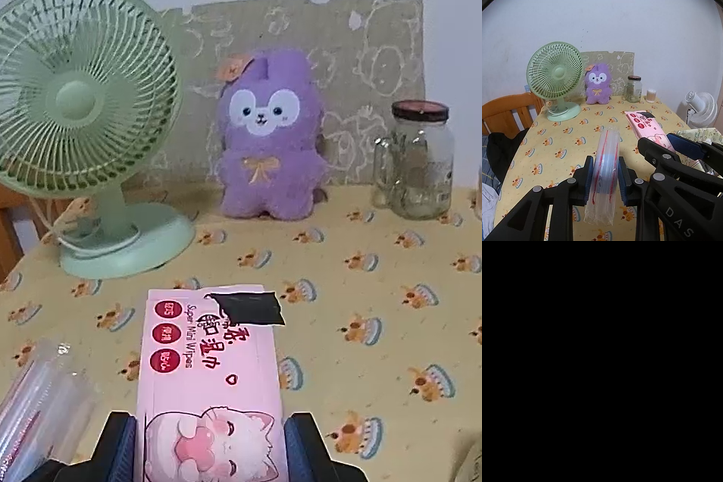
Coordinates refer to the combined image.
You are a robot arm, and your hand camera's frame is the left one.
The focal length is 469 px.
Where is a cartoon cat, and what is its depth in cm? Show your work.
Pixel: (210, 432)
Endpoints: (144, 464), (270, 450)
Span in pixels = sqrt((270 - 144)^2 + (464 - 450)^2) = 127 px
Physical span: about 3.3 cm
Depth = focal length * physical span / span in pixels = 469 * 3.3 / 127 = 12.2 cm
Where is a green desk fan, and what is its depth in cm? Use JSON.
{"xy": [74, 129], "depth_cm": 38.6}
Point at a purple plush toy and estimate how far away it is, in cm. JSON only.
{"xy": [272, 136], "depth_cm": 53.4}
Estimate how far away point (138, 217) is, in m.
0.594
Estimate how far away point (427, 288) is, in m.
0.421
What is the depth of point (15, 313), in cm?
49.0
